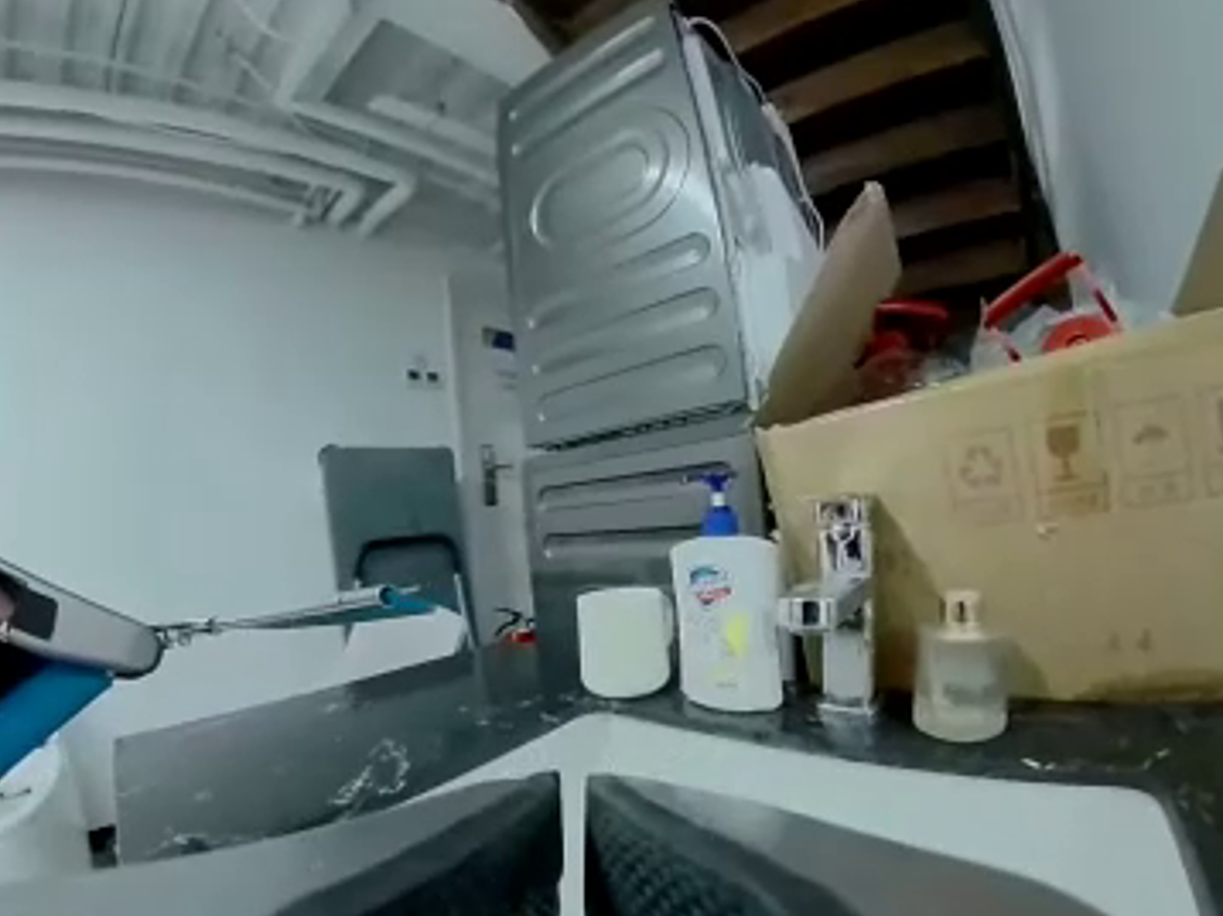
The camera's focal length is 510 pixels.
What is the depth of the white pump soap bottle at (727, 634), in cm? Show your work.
True span ~ 17.2 cm
Edge pixels: (727, 507), (727, 709)
Apparent span = 709 - 507 = 202 px
Distance = focal length * true span / apparent span = 510 * 17.2 / 202 = 43.4 cm
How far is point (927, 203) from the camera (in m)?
1.550
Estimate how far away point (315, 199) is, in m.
2.079
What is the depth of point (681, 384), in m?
0.813
